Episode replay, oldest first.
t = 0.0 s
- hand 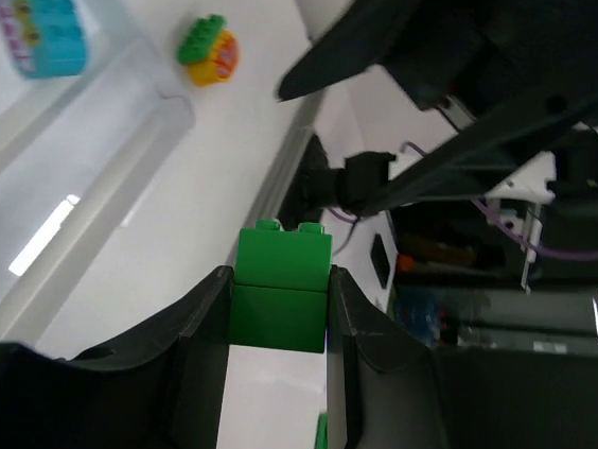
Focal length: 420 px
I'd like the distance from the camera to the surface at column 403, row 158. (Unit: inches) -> ~22.5 inches.
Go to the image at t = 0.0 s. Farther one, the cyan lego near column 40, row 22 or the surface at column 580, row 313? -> The surface at column 580, row 313.
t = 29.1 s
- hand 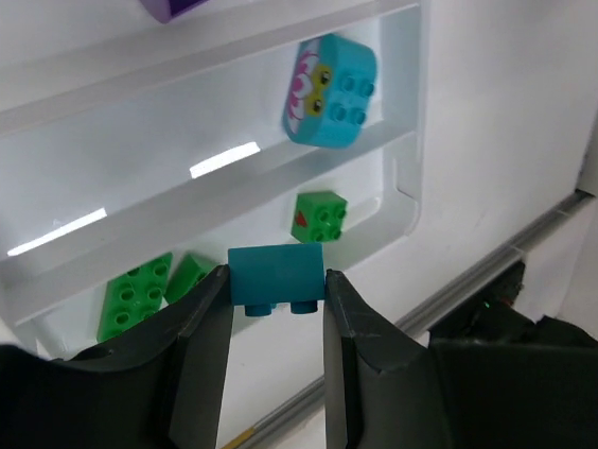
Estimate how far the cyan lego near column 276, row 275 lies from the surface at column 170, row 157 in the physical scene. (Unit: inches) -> ~4.8 inches.
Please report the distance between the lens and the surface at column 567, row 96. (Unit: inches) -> ~18.6 inches.
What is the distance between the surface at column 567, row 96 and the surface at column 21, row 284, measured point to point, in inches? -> ~21.5 inches.
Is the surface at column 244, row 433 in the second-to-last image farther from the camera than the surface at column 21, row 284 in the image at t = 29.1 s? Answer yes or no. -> Yes.
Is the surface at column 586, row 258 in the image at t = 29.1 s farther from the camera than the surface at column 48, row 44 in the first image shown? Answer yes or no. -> Yes.
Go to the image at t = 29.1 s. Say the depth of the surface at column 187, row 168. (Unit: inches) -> ~9.3 inches.
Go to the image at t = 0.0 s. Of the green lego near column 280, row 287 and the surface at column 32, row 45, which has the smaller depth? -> The green lego near column 280, row 287.
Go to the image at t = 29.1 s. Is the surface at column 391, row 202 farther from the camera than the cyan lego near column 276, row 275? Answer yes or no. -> Yes.
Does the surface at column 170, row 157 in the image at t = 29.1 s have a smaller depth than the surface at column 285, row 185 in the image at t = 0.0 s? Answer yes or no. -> Yes.
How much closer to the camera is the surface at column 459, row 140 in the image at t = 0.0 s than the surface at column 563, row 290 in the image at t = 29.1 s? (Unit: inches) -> 23.7 inches.
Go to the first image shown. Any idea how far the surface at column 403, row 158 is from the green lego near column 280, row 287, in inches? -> ~18.7 inches.
